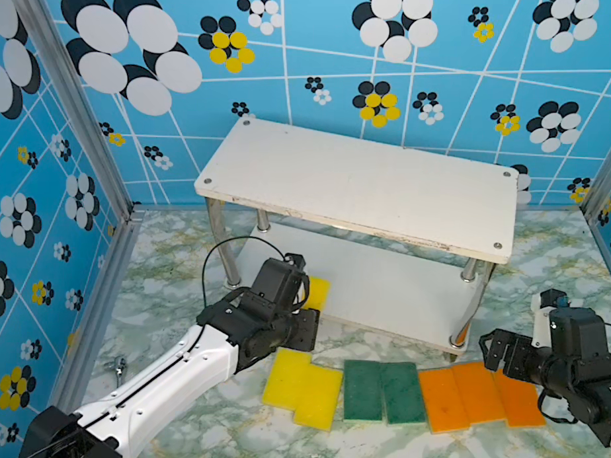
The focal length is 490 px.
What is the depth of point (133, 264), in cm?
112.6
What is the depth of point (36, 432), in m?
0.434
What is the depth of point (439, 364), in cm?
96.4
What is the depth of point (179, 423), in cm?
89.1
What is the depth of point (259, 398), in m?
0.916
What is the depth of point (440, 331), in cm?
93.5
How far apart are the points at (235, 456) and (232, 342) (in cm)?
38.6
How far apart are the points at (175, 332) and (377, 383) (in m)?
0.428
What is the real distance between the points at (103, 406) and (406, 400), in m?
0.577
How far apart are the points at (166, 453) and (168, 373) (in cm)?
42.9
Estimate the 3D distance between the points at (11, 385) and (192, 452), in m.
0.334
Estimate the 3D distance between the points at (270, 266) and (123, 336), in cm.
53.1
